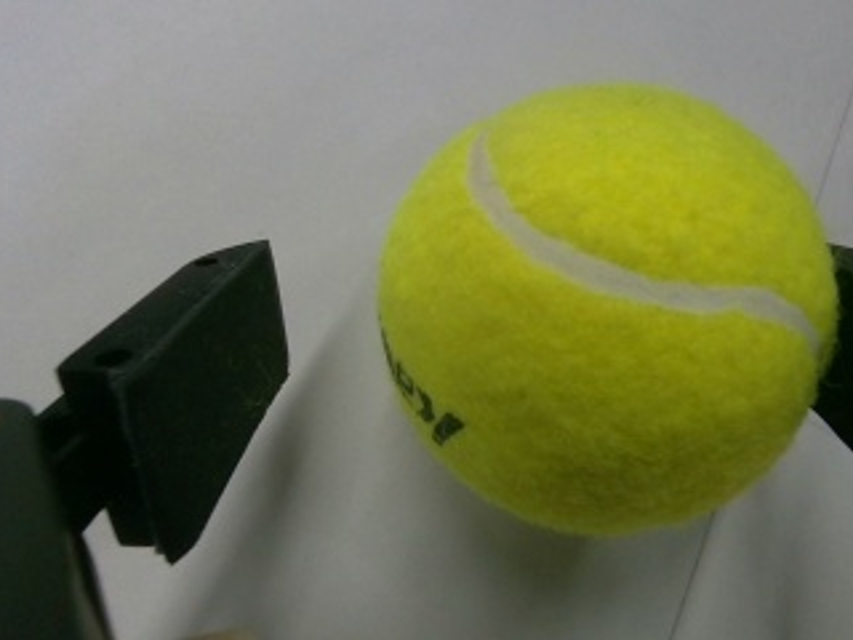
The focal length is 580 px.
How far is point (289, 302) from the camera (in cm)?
11.9
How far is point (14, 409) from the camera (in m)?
0.061
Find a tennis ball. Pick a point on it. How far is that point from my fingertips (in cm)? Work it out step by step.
Where the fingertips would meet: pixel (549, 330), depth ≈ 11.2 cm
Tennis ball: pixel (606, 297), depth ≈ 6.0 cm
Ahead = object depth - fingertip depth = 6.0 - 11.2 = -5.2 cm
Right of the fingertips ≈ 0.1 cm
Down from the fingertips ≈ -0.4 cm
Distance = sqrt(ahead^2 + right^2 + down^2) = sqrt((-5.2)^2 + 0.1^2 + (-0.4)^2) = 5.2 cm
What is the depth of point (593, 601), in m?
0.103
